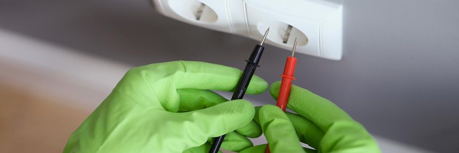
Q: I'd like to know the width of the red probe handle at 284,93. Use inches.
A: 0.3 inches.
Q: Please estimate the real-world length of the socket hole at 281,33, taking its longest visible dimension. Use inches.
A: 1.7 inches.
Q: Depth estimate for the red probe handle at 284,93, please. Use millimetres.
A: 483 millimetres.
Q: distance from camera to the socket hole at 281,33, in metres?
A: 0.509 metres.
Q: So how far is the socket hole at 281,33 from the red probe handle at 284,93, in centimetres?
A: 5.4 centimetres.
